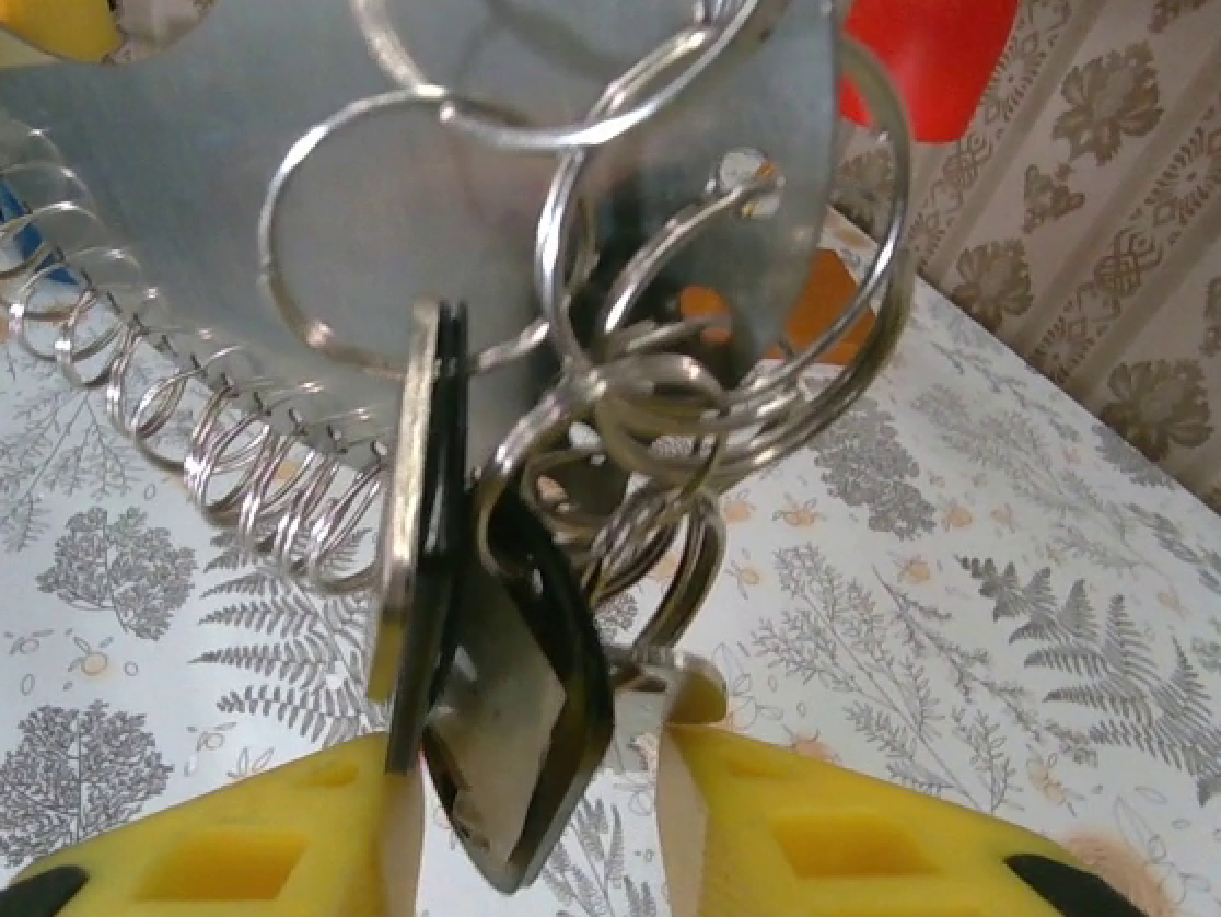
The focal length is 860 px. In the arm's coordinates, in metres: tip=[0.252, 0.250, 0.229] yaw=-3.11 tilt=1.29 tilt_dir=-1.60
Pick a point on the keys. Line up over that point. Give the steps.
Keys: pixel (515, 710)
Spot straight below the gripper: (542, 769)
Gap right in the image ~ -0.006 m
Gap up in the image ~ -0.006 m (measured in the arm's xy plane; from this camera angle, the point appears above the landing spot)
Image right, in the arm's axes = (cos(yaw), sin(yaw)) = (cos(-3.11), sin(-3.11)) = (-1.000, -0.032)
Image up, in the arm's axes = (-sin(yaw), cos(yaw)) = (0.032, -1.000)
Move = gap right * image right + gap up * image up = -0.006 * (-1.000, -0.032) + (-0.006) * (0.032, -1.000) = (0.006, 0.006) m
New position = tip + move = (0.252, 0.250) + (0.006, 0.006) = (0.258, 0.256) m
Distance to move = sqrt(0.006**2 + 0.006**2) = 0.008 m
Lined up to begin with (within 0.02 m)? 0.008 < 0.02, so yes
